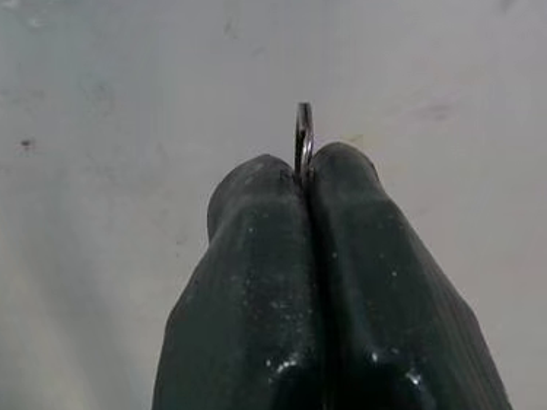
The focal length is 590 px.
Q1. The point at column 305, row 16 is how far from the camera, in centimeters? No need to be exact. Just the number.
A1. 47

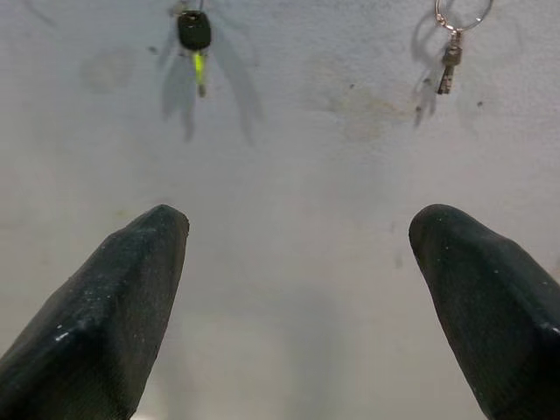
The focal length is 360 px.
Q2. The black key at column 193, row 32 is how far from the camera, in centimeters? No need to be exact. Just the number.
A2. 32

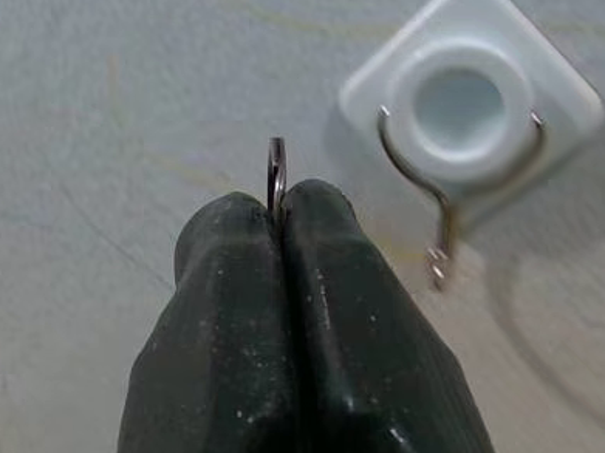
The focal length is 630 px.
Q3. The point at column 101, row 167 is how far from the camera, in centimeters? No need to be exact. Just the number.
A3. 18

